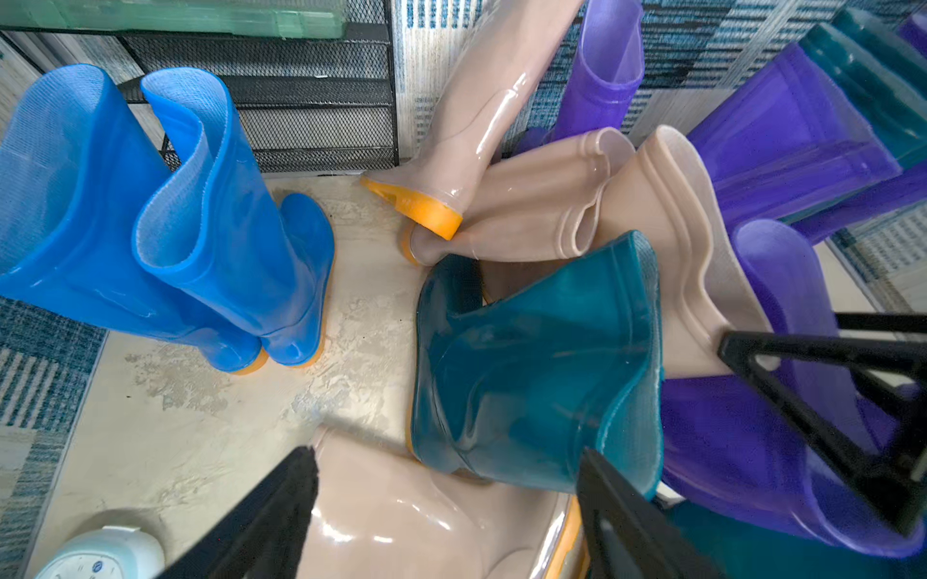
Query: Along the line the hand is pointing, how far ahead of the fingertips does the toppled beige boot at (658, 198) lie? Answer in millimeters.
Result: The toppled beige boot at (658, 198): 165 mm.
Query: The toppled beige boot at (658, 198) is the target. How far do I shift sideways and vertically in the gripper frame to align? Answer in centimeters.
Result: Go 14.8 cm to the right and 3.4 cm up.
